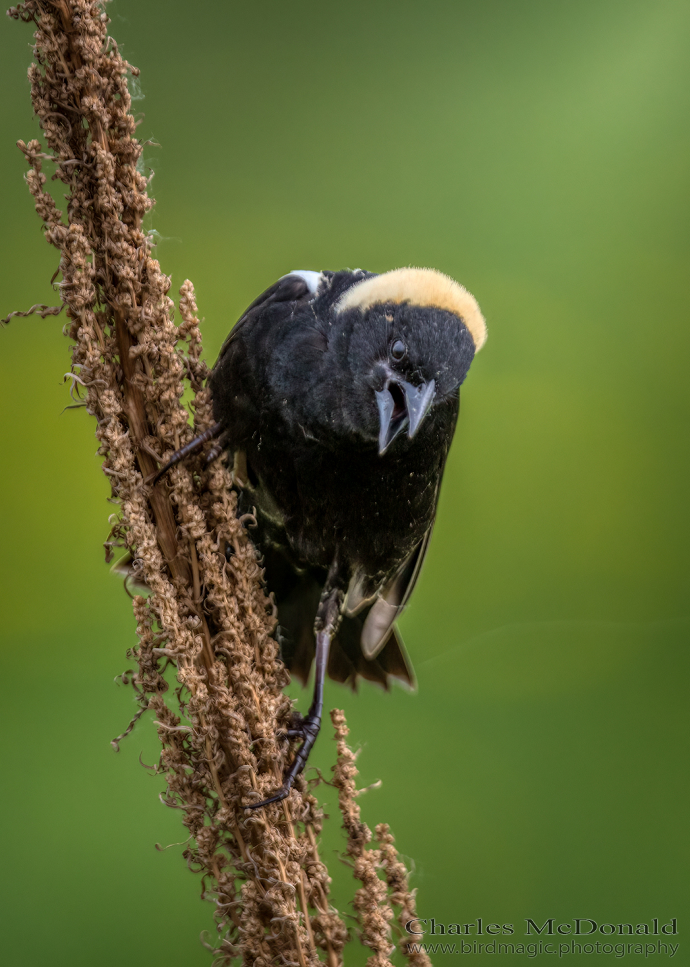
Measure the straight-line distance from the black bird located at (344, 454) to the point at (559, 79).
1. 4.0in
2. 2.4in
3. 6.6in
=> 1
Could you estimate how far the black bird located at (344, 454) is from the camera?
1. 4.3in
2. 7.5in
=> 2
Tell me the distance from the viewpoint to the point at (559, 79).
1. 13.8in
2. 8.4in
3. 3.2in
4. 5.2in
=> 2
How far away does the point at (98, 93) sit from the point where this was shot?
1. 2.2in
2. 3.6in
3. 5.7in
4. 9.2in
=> 3
